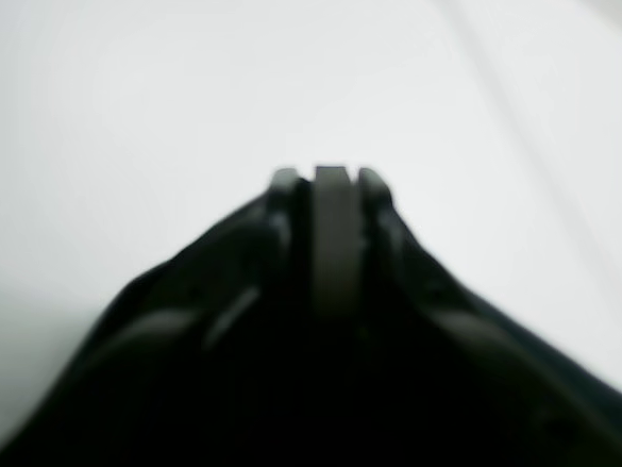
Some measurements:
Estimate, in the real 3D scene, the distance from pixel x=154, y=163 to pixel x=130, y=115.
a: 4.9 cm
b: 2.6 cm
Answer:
b: 2.6 cm
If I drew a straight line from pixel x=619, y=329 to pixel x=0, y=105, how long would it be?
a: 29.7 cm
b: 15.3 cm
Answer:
a: 29.7 cm
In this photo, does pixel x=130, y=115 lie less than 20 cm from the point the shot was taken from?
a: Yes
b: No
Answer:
b: No
